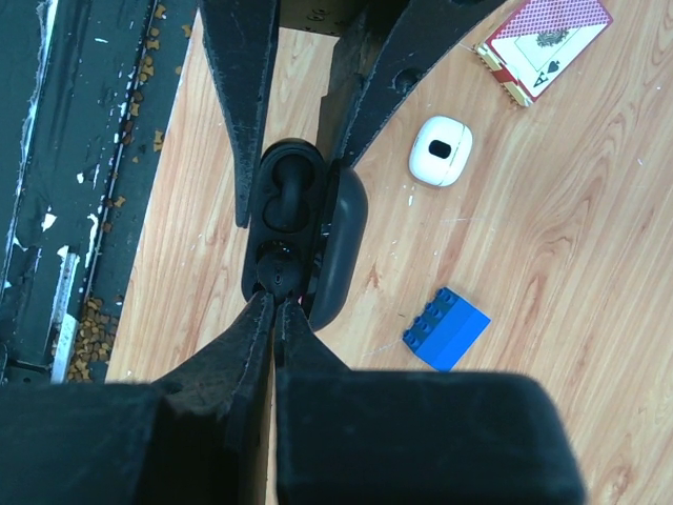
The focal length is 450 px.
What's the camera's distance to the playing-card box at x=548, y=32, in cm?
35.4 centimetres

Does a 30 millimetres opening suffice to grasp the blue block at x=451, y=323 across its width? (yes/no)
No

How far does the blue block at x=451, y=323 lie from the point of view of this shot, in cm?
38.8 centimetres

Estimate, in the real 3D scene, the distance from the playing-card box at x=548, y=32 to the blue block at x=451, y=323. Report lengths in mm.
247 millimetres

